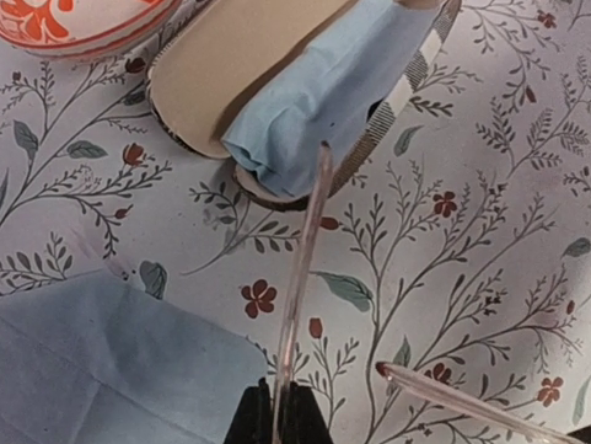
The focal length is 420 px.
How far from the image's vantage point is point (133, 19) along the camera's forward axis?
0.483 ft

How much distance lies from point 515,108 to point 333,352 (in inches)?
6.94

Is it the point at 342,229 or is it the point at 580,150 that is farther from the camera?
the point at 580,150

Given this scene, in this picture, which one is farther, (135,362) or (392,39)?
(392,39)

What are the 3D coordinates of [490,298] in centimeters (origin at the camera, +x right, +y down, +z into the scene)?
(10.1, 4.0, 19.9)

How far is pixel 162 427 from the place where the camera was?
0.172 meters

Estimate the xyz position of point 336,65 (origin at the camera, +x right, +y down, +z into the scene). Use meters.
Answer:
(0.021, -0.078, 0.199)

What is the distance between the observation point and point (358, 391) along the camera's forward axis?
7.25 inches

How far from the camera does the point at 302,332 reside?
18.7cm

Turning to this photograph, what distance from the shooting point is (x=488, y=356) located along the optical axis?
0.633ft

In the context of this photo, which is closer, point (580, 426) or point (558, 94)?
point (580, 426)

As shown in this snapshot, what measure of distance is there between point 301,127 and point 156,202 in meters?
0.077

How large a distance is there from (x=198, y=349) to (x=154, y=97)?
112 mm

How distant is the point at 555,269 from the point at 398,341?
0.340ft

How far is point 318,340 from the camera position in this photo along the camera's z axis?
187 mm

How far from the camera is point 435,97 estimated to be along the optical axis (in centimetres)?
22.0

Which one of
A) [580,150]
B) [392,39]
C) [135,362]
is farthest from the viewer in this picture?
[580,150]

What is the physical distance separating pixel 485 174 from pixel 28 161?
0.247m

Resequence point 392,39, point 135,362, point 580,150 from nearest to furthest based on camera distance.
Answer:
point 135,362
point 392,39
point 580,150

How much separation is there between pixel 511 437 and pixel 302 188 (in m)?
0.172

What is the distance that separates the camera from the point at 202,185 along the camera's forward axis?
0.646 feet

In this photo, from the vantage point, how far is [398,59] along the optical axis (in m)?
0.178

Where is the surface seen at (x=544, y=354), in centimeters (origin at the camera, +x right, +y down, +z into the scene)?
(13.7, 7.5, 19.6)
